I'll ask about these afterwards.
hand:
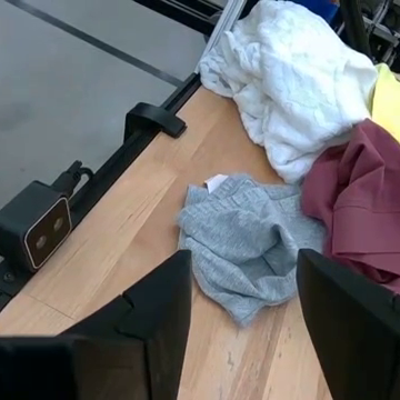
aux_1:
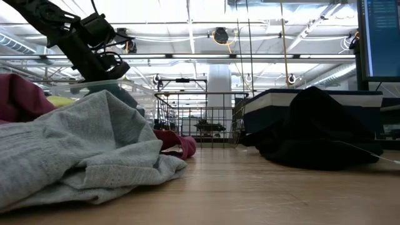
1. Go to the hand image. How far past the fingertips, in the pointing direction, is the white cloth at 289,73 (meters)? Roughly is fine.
0.31 m
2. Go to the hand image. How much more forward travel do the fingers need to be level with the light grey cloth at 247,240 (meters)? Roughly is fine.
0.16 m
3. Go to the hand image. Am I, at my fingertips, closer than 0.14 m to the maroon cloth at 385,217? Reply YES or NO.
NO
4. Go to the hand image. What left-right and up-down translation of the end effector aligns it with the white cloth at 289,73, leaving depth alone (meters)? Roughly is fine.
0.08 m right and 0.05 m up
